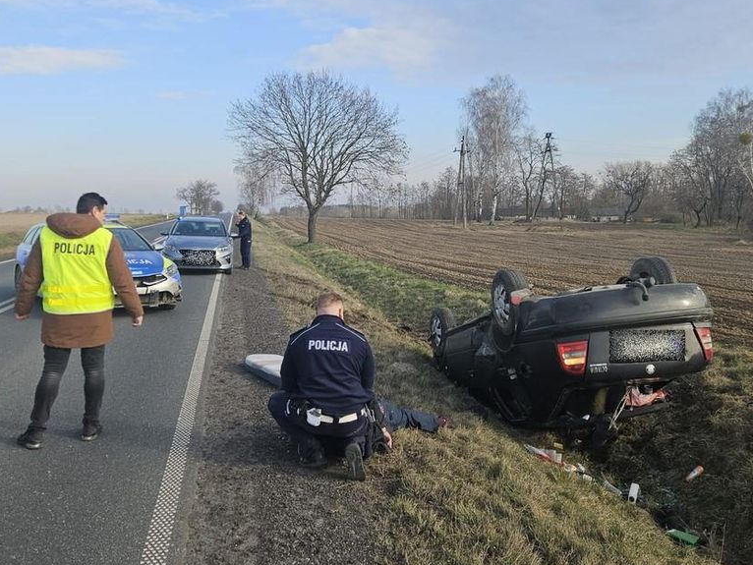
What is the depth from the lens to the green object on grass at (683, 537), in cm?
427.7
